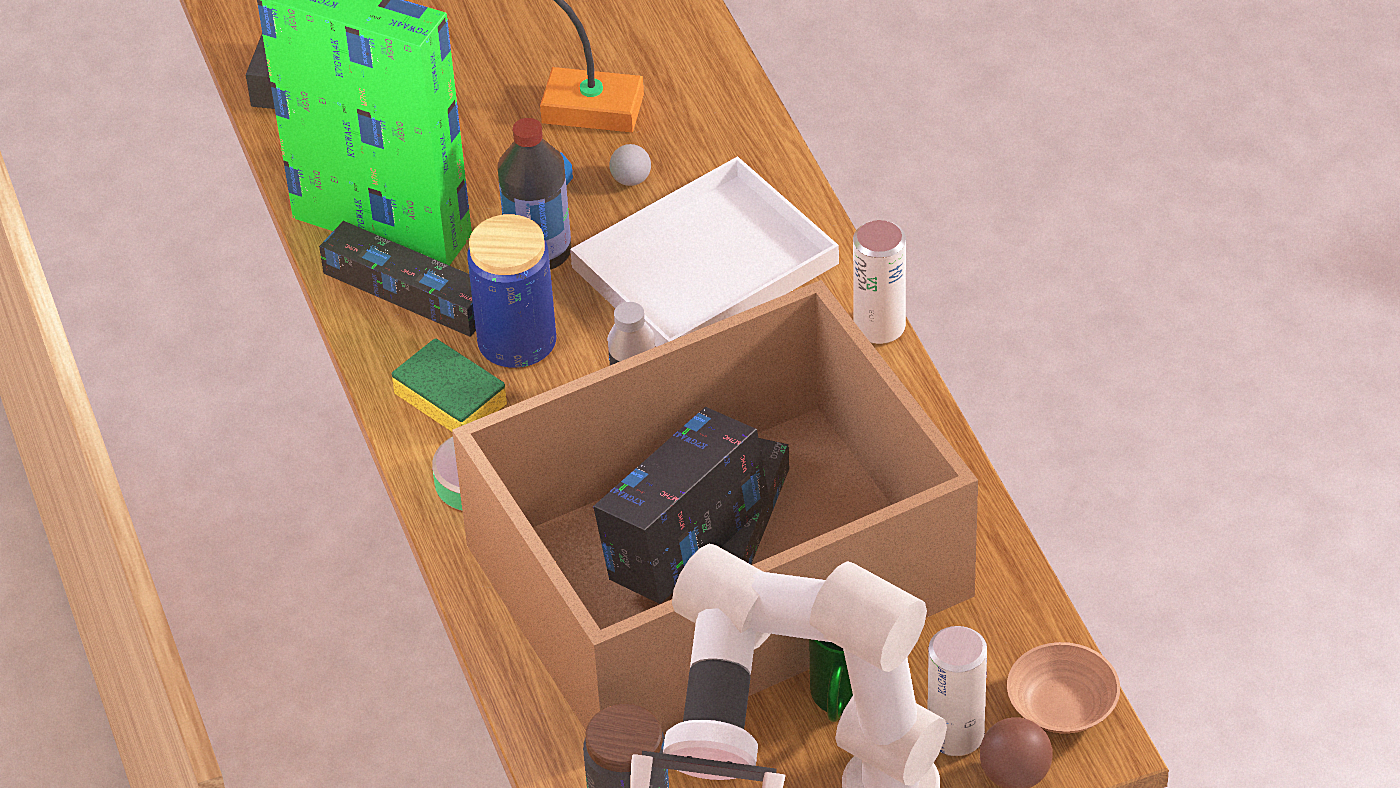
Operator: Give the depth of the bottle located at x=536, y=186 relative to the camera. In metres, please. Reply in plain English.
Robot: From where the picture was taken, the bottle located at x=536, y=186 is about 3.75 metres away.
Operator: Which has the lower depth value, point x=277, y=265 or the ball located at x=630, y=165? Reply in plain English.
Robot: Between the ball located at x=630, y=165 and point x=277, y=265, the nearer to the camera turns out to be the ball located at x=630, y=165.
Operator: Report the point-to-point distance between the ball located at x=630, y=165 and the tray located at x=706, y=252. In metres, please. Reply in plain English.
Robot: The actual distance between the ball located at x=630, y=165 and the tray located at x=706, y=252 is close to 0.13 metres.
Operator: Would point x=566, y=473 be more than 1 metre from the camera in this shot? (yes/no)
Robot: Yes.
